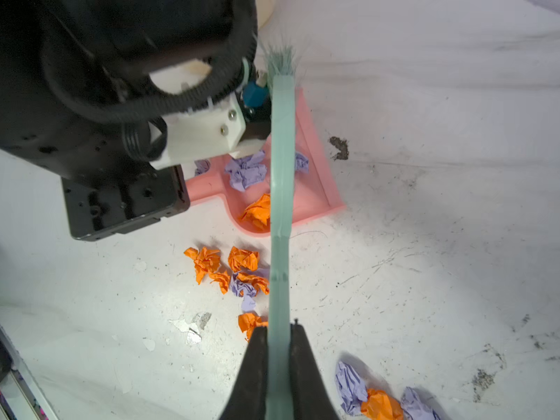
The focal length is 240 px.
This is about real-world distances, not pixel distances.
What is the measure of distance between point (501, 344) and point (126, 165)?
1.136ft

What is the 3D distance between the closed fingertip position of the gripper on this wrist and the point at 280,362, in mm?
19

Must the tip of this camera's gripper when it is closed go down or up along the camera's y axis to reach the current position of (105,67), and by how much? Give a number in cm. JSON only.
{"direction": "up", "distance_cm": 9.6}

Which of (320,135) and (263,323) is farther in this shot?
(320,135)

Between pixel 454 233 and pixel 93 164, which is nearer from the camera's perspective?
pixel 93 164

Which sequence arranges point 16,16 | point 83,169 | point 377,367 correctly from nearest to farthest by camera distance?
point 16,16 < point 83,169 < point 377,367

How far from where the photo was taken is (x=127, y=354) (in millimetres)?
274

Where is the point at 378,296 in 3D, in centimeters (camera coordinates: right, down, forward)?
(10.3, 8.4, 25.1)

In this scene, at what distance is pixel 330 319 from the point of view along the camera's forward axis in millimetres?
254

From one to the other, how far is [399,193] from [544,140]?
0.524ft

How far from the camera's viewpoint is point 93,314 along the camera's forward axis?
11.36 inches

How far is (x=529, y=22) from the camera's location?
28.2 cm

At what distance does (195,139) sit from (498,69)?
0.353 metres

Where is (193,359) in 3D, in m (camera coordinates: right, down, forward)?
(-0.096, 0.154, 0.264)

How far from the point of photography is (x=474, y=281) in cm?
24.3

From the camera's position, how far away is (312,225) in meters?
0.273

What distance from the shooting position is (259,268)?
0.271 metres

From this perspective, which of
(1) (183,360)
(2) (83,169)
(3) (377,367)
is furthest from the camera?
(1) (183,360)

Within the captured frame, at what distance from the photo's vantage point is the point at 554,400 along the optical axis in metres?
0.218

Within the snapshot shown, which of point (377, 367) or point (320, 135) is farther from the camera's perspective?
point (320, 135)

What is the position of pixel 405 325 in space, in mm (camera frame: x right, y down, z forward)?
(127, 109, 244)

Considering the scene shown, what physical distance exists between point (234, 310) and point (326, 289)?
0.105 m

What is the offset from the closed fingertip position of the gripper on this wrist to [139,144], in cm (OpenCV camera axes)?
(-7.4, -8.1, 3.1)

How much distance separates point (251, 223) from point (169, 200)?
129mm

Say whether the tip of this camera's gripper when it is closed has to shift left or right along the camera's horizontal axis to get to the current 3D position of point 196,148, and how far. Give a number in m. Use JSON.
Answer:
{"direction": "left", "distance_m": 0.054}

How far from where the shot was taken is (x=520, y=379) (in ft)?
0.735

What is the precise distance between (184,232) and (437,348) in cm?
29.6
